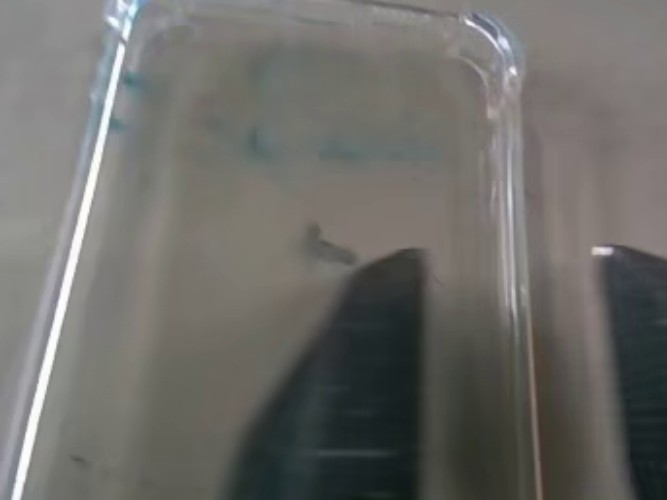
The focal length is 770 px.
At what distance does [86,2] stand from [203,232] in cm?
4.4

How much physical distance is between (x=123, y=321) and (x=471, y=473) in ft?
0.157

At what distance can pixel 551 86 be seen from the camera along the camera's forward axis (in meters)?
0.122

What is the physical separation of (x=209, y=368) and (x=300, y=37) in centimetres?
5.5

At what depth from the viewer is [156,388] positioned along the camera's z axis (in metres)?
0.098

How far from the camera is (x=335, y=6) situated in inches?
4.98

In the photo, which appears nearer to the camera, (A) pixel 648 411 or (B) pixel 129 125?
(A) pixel 648 411

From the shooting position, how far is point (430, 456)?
0.094 meters

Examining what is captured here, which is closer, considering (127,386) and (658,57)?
(127,386)

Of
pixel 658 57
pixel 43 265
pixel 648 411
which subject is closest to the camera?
pixel 648 411

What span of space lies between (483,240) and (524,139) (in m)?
0.020

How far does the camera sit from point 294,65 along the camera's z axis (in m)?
0.121

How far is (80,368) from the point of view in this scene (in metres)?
0.099

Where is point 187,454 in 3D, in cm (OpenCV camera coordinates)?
(-1.7, 2.4, 9.4)

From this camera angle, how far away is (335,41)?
12.3 centimetres

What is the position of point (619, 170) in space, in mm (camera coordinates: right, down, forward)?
(45, -13, 116)

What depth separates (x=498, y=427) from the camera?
0.096 metres

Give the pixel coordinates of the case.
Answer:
[306,323]
